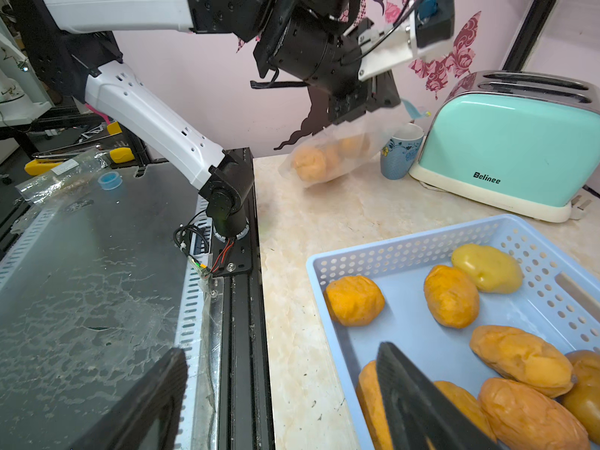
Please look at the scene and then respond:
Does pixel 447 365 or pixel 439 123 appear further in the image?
pixel 439 123

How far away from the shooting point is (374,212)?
54.1 centimetres

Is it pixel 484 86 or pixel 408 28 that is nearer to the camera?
pixel 408 28

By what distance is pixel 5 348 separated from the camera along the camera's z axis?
1.151ft

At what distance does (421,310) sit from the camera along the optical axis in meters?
0.40

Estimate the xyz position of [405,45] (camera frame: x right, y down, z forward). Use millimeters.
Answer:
(108, -175, 266)

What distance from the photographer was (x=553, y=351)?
29.6 centimetres

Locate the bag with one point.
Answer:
(335, 155)

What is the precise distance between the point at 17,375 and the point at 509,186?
33.32 inches

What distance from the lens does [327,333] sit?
29.0 centimetres

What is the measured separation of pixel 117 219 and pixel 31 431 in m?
0.35

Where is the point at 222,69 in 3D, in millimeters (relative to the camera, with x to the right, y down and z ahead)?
(-192, -355, 593)

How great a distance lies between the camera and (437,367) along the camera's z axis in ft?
1.13

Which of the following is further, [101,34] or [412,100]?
[412,100]

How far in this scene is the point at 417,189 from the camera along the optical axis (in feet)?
1.93

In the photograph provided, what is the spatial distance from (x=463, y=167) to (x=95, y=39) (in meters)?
0.65

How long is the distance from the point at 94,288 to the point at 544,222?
2.734 ft

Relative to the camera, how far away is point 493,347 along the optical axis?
320 mm
